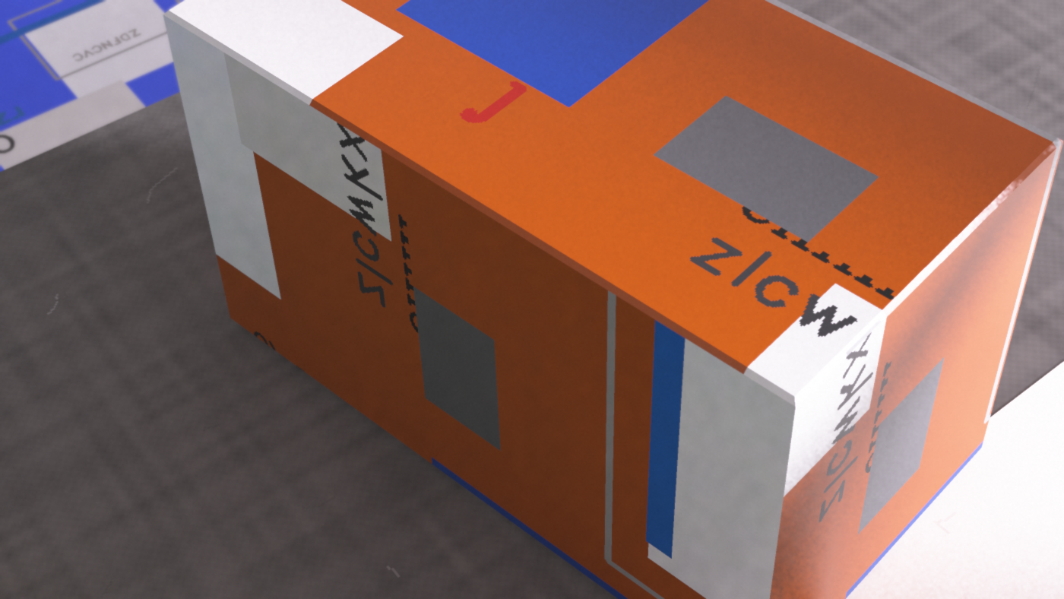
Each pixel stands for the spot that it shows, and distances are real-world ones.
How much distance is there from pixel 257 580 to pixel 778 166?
11.8 centimetres

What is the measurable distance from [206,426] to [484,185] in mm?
97

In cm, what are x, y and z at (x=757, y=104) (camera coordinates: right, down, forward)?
(3.5, -3.0, 27.2)

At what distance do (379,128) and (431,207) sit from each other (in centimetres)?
1.5

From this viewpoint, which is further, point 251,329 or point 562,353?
point 251,329

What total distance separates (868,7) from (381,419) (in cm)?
16.5

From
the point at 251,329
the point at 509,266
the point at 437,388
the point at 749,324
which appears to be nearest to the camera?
the point at 749,324

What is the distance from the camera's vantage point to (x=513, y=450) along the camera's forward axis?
29.5 cm

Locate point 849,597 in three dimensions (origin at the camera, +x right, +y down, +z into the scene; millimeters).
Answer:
(54, 51, 301)

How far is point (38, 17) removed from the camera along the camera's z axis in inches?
56.70

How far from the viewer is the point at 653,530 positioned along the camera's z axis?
278 mm

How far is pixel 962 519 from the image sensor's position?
1.020 feet

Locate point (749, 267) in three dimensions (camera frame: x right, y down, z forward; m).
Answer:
(0.031, -0.004, 0.248)

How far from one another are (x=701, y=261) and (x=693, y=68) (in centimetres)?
4.3

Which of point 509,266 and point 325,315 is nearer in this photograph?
point 509,266

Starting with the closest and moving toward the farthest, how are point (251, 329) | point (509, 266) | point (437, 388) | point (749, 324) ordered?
point (749, 324), point (509, 266), point (437, 388), point (251, 329)

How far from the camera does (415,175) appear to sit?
265 millimetres

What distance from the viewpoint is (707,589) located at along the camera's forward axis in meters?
0.28

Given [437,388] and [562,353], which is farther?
[437,388]

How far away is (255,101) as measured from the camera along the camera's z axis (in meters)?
0.29

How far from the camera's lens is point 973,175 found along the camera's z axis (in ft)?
0.85

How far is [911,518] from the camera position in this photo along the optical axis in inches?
12.08

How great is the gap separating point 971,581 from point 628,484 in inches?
2.73
